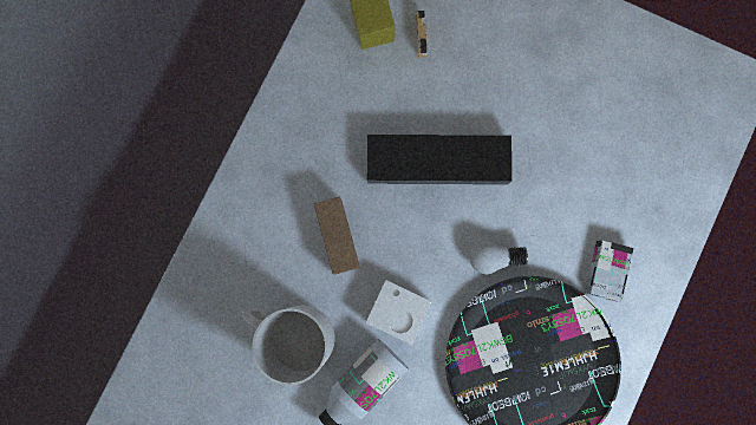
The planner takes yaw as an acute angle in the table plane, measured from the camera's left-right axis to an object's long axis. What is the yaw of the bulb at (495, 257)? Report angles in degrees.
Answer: about 3 deg
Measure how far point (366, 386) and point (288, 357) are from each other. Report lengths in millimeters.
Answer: about 123 mm
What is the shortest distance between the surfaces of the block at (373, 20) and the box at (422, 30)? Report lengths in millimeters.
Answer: about 33 mm
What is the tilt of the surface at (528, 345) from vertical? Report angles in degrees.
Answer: about 90 deg
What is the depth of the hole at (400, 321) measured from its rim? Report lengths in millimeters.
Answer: about 5 mm
